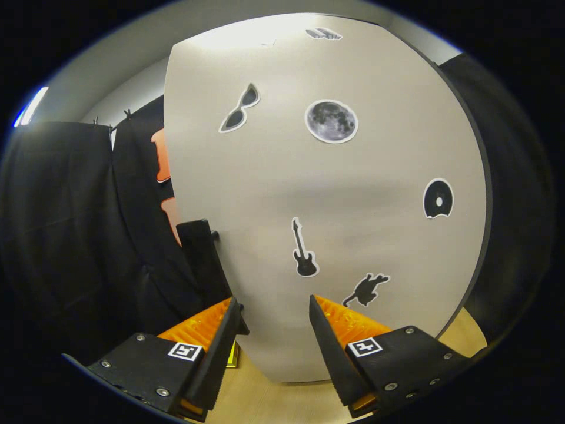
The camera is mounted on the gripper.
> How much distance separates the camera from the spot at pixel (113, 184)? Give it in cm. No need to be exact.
65 cm
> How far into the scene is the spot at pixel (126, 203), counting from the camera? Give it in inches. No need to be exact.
27 in
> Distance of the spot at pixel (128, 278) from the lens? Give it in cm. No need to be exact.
64 cm
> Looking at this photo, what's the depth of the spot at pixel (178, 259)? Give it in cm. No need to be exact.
70 cm
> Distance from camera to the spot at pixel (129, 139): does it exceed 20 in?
yes
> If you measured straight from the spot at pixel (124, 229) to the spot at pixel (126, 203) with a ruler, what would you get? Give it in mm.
144 mm
